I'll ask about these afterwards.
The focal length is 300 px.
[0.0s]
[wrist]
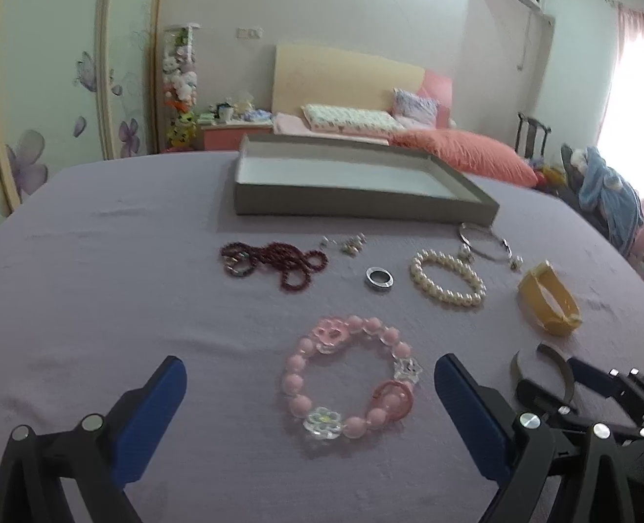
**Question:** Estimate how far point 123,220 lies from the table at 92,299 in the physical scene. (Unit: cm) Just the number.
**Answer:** 11.7

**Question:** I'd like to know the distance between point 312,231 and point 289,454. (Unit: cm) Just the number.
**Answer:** 20.5

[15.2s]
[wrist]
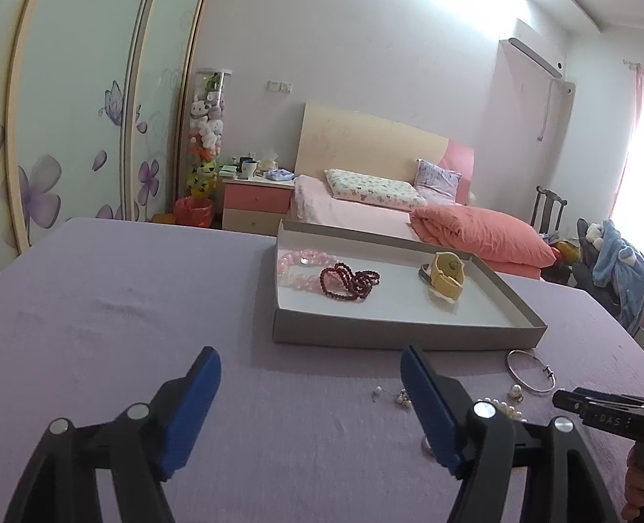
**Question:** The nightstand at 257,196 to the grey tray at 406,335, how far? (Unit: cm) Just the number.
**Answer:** 178.3

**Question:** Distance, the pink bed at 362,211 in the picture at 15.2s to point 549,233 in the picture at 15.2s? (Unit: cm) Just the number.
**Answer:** 187.9

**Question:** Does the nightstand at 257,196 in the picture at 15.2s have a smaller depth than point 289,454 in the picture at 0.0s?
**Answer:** nope

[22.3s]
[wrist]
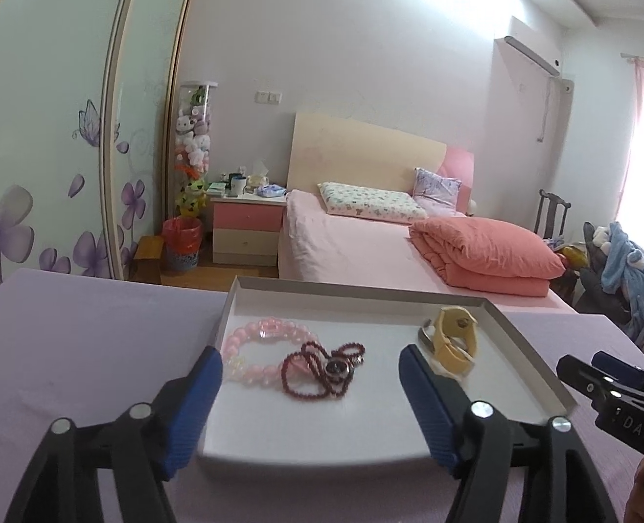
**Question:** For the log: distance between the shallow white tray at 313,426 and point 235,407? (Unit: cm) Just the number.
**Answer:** 6.0

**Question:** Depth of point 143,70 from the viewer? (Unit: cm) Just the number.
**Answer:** 116.6

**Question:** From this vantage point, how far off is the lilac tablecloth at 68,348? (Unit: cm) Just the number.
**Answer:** 19.8

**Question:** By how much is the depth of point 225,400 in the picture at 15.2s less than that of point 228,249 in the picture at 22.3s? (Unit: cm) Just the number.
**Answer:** 170.3

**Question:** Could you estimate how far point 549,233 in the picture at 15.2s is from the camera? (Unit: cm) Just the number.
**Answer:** 215.3

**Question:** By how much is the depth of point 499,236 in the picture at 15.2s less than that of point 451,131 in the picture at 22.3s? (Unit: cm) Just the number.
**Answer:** 88.4

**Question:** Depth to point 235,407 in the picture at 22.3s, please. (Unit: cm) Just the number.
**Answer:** 19.8

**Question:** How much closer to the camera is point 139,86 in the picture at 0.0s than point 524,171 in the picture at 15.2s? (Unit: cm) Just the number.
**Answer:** 104.3

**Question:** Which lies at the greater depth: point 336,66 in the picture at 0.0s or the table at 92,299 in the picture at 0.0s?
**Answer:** point 336,66 in the picture at 0.0s

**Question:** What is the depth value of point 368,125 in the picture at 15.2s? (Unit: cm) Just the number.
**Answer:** 206.4

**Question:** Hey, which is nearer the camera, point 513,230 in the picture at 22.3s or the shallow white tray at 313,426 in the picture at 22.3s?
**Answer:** shallow white tray at 313,426 in the picture at 22.3s

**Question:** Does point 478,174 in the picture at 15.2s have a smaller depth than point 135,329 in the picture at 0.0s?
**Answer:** nope

